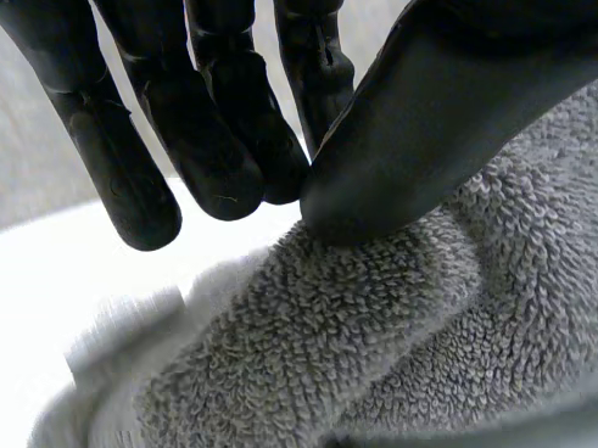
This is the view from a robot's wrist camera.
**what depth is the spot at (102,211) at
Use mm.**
623 millimeters.

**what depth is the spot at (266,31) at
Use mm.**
777 millimeters.

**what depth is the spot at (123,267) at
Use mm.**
479 millimeters.

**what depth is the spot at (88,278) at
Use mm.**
463 millimeters.

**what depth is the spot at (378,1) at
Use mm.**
905 millimeters.

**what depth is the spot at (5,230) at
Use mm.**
604 millimeters.

